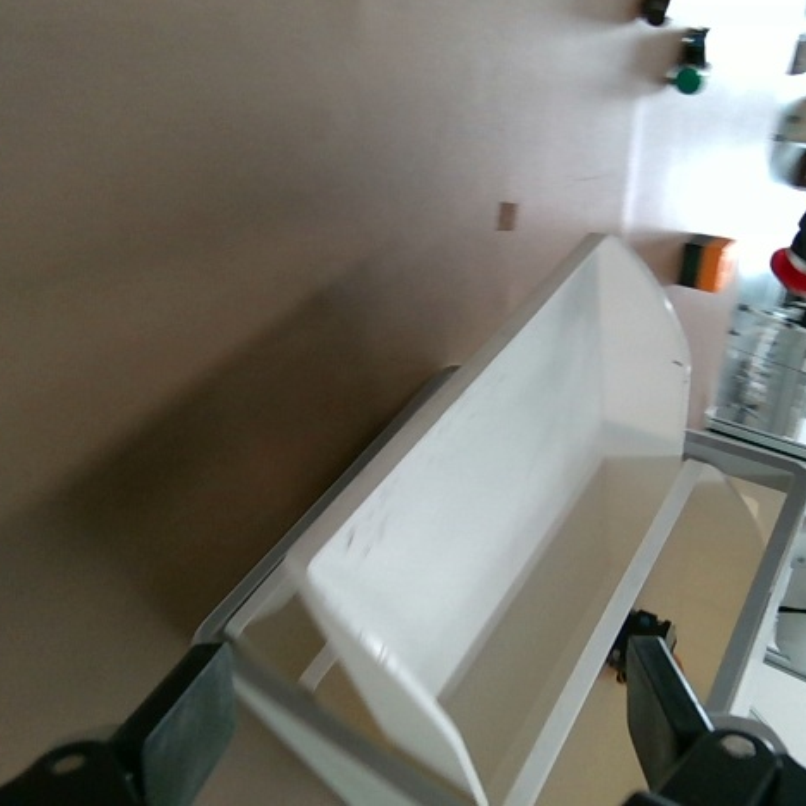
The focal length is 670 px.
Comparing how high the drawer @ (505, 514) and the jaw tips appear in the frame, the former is higher.
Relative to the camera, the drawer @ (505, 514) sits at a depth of 15.1 in.
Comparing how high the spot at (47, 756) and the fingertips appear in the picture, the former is lower.
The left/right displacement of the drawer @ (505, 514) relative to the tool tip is 1.1 in right.
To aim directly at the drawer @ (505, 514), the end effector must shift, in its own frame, down.
